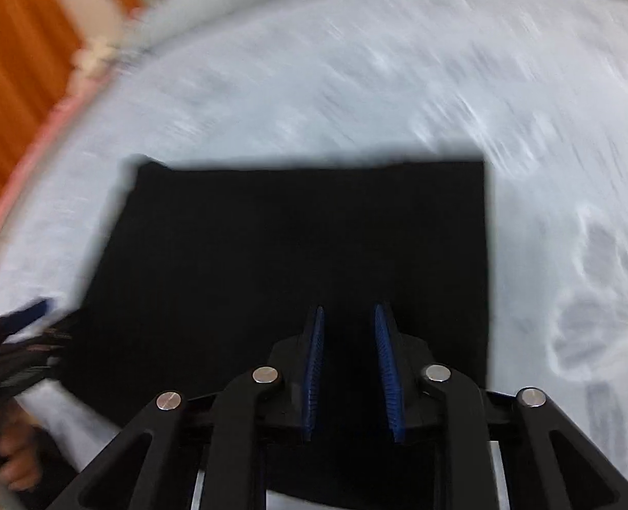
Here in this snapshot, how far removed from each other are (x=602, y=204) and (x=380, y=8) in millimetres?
484

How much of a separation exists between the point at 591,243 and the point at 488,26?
34.3cm

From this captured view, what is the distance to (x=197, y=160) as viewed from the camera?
32.0cm

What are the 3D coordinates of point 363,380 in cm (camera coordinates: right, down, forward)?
(2.0, 5.3, 12.6)

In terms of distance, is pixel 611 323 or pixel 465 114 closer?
pixel 611 323

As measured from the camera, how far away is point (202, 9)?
785 mm

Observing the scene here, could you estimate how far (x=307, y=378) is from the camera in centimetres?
8.0

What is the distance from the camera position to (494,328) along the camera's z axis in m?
0.142

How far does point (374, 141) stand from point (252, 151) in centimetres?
11.7

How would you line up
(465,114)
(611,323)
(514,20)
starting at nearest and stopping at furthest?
(611,323), (465,114), (514,20)

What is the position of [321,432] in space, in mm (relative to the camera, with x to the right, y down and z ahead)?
(1, 77, 122)

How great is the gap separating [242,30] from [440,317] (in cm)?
75.7

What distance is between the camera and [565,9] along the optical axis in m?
0.281

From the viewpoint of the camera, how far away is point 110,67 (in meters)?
1.514

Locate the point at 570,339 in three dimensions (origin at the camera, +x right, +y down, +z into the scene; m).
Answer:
(0.130, 0.047, 0.121)

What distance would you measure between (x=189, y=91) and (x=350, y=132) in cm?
36.3

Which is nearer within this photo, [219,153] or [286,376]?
[286,376]

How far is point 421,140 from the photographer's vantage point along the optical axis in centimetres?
22.5

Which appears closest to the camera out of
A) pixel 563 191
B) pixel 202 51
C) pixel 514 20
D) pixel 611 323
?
pixel 611 323

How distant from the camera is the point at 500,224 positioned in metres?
0.168

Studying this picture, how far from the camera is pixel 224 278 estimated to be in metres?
0.180

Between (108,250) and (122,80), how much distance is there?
3.271 ft

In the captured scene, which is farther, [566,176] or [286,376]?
[566,176]
